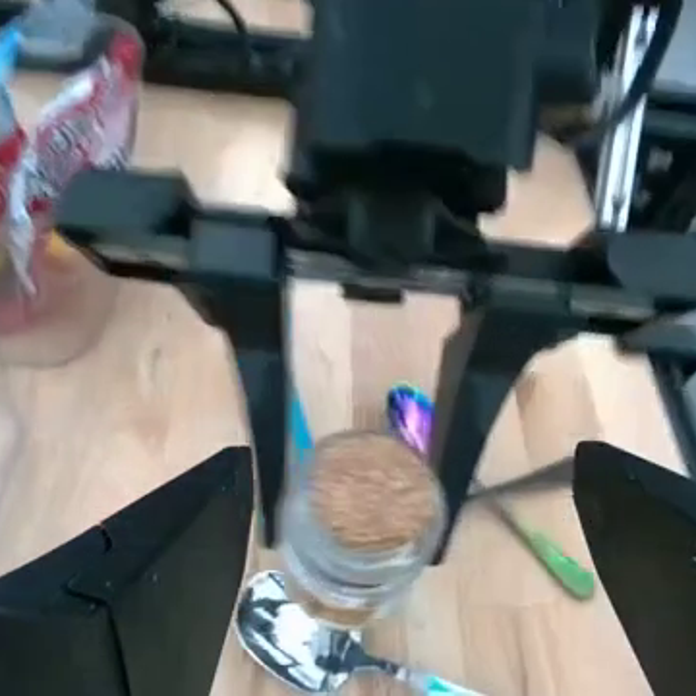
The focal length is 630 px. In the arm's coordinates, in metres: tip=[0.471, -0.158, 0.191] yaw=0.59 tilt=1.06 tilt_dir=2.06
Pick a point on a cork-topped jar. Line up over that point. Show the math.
Cork-topped jar: pixel (366, 503)
Going straight down, the gripper lands at: (360, 565)
Offset right in the image ≈ 0.000 m
Offset up in the image ≈ 0.013 m
Image right, in the arm's axes = (cos(yaw), sin(yaw)) = (cos(0.59), sin(0.59)) = (0.831, 0.556)
Image up, in the arm's axes = (-sin(yaw), cos(yaw)) = (-0.556, 0.831)
Move = offset right × image right + offset up × image up = 0.000 × (0.831, 0.556) + 0.013 × (-0.556, 0.831) = (-0.007, 0.011) m
Goal = tip + move = (0.471, -0.158) + (-0.007, 0.011) = (0.464, -0.147) m
Distance to move = √((-0.007)² + 0.011²) = 0.013 m
Lined up before the move (within 0.02 m)? 0.013 < 0.02, so yes
